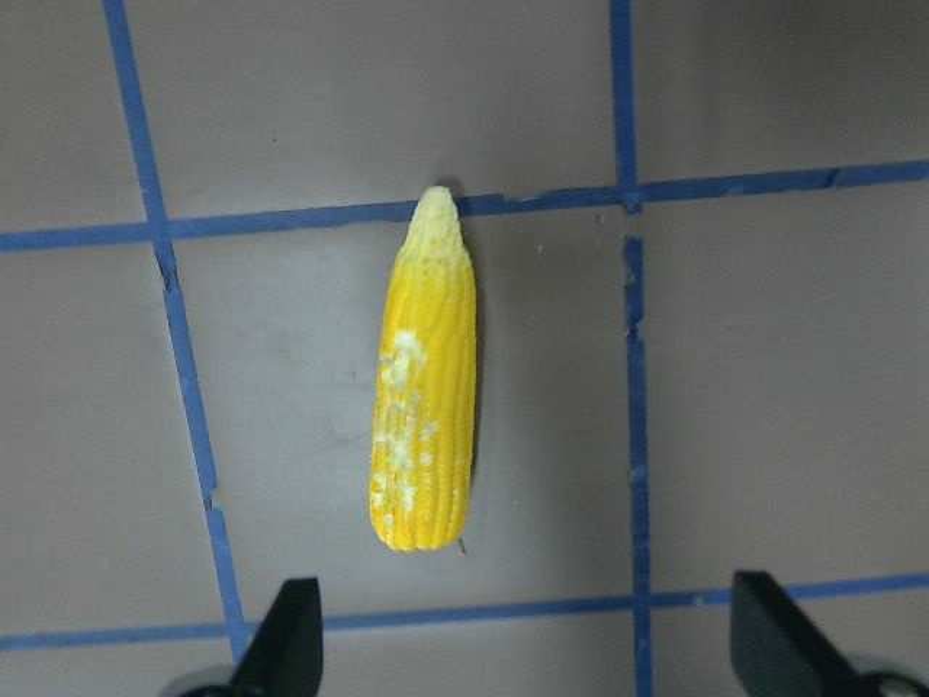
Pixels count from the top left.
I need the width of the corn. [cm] 4.7 cm
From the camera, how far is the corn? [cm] 31.9 cm
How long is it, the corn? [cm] 18.0 cm
